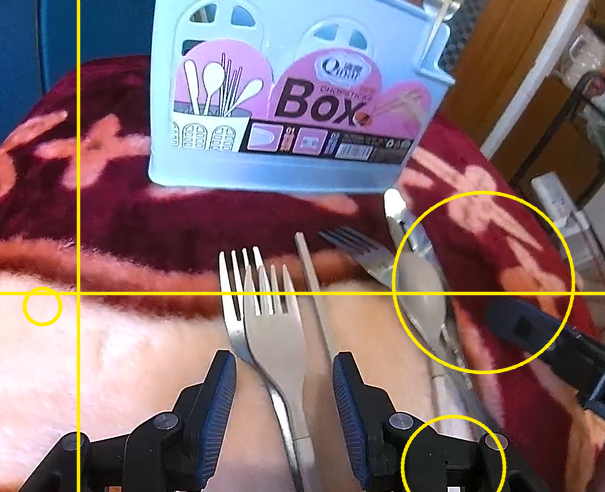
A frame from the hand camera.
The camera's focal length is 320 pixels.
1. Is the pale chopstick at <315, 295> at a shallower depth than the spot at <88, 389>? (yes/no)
No.
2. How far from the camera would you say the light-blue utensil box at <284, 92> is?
Roughly 16.0cm.
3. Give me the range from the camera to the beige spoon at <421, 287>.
Roughly 16.9cm.
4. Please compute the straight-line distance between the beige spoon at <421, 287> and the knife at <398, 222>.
Roughly 5.5cm.
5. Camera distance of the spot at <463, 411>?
Roughly 13.3cm.
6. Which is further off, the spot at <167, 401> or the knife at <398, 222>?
The knife at <398, 222>.
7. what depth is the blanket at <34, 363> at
Roughly 9.1cm.
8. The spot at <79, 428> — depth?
Roughly 8.4cm.
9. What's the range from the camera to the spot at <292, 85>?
Roughly 15.7cm.
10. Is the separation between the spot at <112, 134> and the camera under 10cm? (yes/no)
No.
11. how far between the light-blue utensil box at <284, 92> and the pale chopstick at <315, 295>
Roughly 10.8cm.
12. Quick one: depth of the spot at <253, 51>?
Roughly 13.8cm.
